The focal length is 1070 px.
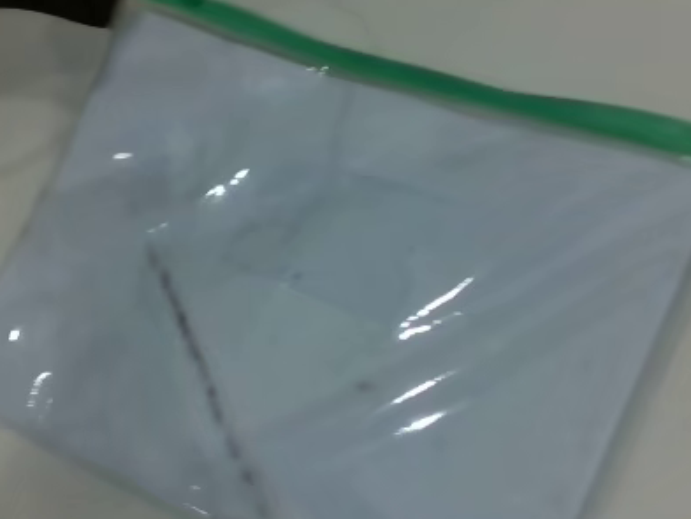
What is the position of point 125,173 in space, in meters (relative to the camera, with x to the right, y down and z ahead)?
(-0.110, -0.043, 0.533)

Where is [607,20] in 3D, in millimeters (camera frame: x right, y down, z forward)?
(115, -105, 488)

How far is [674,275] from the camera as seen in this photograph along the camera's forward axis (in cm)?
43.1

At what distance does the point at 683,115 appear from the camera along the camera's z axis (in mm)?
458

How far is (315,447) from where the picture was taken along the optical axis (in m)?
0.45

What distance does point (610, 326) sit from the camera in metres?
0.43

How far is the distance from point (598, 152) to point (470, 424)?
0.13 metres

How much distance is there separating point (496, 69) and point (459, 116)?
28 millimetres

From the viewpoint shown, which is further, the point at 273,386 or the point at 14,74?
the point at 14,74

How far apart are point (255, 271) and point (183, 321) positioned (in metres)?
0.04

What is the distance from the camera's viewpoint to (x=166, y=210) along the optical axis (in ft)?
1.70

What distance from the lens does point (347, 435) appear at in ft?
1.45

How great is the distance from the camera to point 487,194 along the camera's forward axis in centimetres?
47.0

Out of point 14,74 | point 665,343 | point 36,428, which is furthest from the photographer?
point 14,74

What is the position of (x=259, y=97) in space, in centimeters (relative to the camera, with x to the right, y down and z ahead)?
(-4.2, -7.9, 52.7)

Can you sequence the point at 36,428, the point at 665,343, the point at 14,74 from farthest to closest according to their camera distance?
the point at 14,74, the point at 36,428, the point at 665,343

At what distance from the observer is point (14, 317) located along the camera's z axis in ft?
1.71

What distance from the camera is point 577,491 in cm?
40.6

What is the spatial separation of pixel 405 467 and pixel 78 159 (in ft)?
0.79

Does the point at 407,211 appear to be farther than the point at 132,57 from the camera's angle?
No

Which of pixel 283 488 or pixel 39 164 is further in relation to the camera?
pixel 39 164

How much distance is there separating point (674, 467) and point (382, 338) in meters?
0.13

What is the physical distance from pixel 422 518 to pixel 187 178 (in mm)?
205
